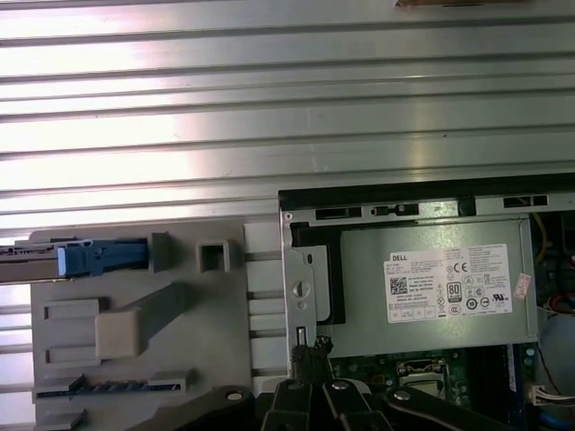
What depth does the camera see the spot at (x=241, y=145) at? 378 mm.
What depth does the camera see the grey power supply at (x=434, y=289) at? 216 mm.
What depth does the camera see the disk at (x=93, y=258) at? 234 mm.
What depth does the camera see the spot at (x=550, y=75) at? 388 mm.
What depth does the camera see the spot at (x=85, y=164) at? 374 mm.
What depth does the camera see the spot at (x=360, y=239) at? 216 mm.
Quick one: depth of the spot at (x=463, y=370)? 353 mm.
